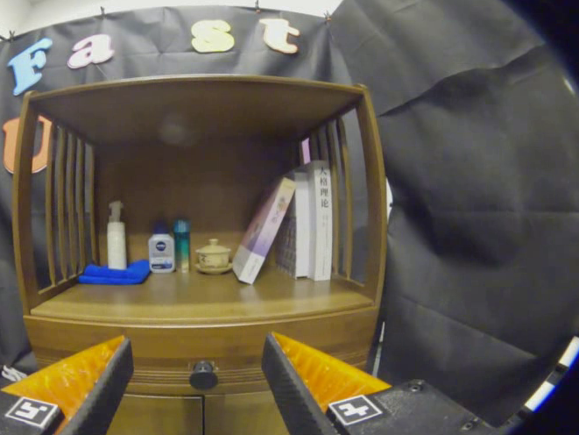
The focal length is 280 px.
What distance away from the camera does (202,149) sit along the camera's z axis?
27.31 inches

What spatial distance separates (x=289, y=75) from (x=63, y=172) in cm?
101.9

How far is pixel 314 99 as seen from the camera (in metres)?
0.47

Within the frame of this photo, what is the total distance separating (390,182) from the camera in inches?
43.35

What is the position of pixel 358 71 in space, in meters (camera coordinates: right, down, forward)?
(0.378, -0.741, 1.096)

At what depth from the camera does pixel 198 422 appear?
1.058 ft

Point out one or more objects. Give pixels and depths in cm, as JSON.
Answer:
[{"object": "drawer", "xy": [201, 350], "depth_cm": 32.7}, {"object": "countertop", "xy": [200, 303], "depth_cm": 41.0}]

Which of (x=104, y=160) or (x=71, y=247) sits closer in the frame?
(x=71, y=247)

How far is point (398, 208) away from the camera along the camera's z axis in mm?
1085

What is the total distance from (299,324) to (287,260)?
262 mm

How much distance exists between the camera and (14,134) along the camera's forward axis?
0.68 meters

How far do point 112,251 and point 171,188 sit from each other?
0.23m

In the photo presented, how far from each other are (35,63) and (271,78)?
1.22 m

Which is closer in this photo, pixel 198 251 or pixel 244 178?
pixel 198 251

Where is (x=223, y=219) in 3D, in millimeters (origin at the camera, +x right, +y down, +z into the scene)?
(-166, 6, 703)

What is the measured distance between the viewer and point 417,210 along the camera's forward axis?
978 mm

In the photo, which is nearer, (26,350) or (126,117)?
(126,117)

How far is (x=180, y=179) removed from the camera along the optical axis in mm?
671
